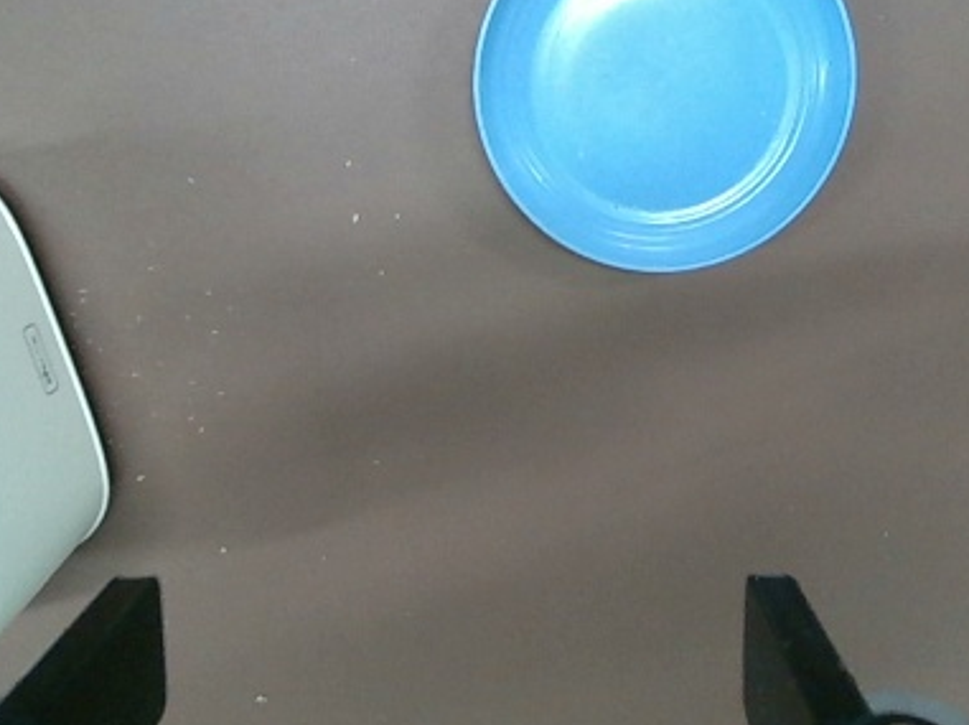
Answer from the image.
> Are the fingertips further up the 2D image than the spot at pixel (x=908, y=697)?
Yes.
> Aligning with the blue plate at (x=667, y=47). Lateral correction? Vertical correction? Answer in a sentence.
Move 3.4 inches right and 4.9 inches up.
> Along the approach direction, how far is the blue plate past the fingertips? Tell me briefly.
Estimated 14.5 inches.
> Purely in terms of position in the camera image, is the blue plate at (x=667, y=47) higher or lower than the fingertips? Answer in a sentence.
The blue plate at (x=667, y=47) is higher in the camera image.
